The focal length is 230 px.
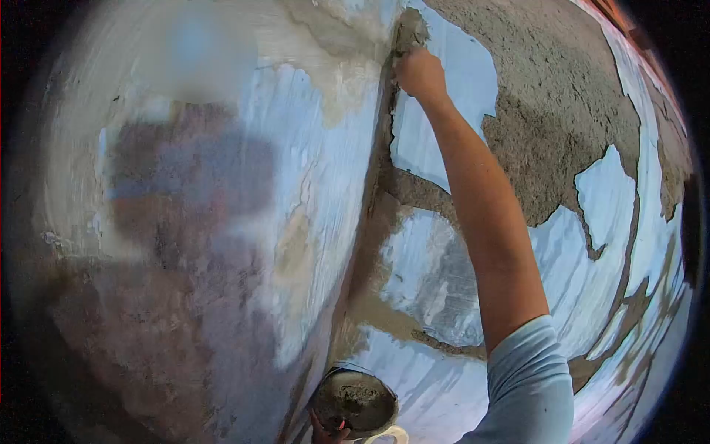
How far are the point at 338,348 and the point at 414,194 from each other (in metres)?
0.51

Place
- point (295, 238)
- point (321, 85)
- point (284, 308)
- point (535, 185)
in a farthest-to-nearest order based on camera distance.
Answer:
point (535, 185) → point (284, 308) → point (295, 238) → point (321, 85)

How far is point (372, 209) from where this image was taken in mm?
515

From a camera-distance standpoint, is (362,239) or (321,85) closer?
(321,85)

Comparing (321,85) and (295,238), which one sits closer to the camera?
(321,85)

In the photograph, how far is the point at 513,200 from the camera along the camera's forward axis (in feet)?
0.72

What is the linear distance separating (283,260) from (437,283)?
42.1cm

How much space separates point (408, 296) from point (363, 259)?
5.86 inches

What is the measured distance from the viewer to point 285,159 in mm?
166

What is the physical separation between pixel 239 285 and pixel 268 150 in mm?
99

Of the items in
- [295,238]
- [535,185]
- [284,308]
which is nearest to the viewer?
[295,238]

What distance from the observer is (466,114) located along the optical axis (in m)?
0.41

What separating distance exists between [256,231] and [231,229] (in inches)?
1.16

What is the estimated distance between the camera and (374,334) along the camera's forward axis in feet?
1.97

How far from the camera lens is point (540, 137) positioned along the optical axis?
362 mm

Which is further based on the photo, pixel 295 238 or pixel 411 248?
pixel 411 248

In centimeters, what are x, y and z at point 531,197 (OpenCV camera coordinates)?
(41.4, -7.8, 40.1)

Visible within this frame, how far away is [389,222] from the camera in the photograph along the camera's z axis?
1.682 feet

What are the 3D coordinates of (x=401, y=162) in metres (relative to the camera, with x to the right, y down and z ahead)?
(0.105, -0.148, 0.470)

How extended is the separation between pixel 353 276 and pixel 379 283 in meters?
0.07

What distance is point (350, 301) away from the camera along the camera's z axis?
58.6 centimetres

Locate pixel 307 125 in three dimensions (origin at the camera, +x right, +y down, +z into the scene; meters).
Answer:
(-0.039, -0.090, 0.176)

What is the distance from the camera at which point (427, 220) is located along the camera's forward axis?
48.5cm
